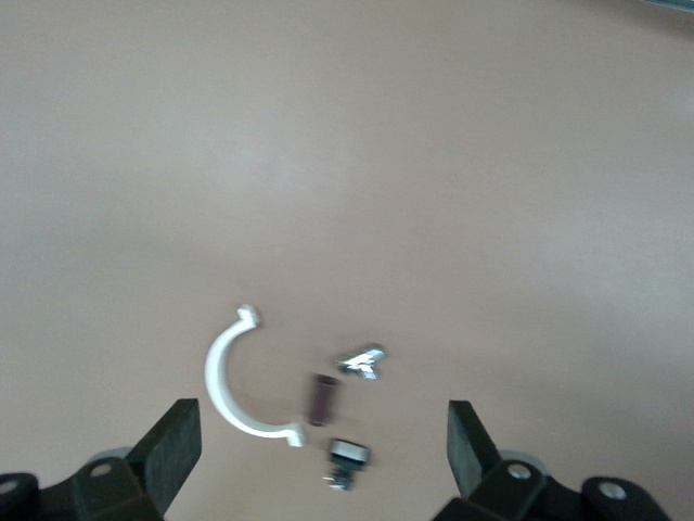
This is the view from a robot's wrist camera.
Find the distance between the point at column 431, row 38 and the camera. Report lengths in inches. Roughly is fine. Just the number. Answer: 20
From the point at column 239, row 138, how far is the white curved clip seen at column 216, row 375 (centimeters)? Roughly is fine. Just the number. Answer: 32
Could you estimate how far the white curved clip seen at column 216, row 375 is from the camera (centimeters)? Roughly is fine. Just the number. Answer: 58
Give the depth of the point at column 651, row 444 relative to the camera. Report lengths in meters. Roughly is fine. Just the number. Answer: 0.52
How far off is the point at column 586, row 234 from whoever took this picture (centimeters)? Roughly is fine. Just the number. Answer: 51
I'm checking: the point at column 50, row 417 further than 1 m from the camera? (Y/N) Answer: N
